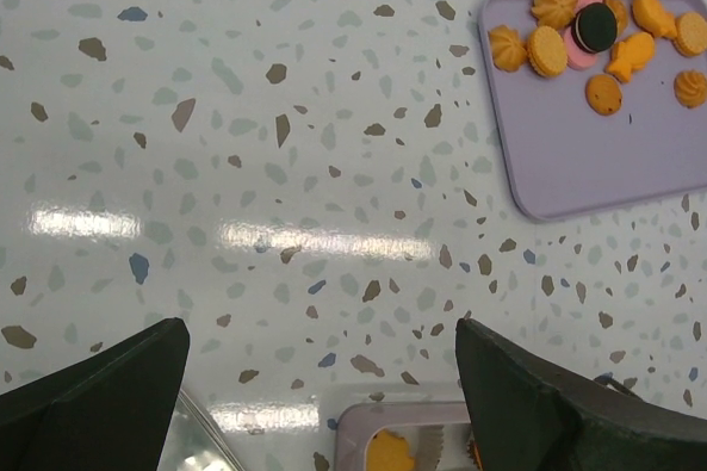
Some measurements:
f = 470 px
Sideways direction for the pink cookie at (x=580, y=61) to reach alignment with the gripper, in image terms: left.
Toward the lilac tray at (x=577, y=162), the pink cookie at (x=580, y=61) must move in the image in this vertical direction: down.
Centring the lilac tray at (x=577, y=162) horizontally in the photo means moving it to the left.
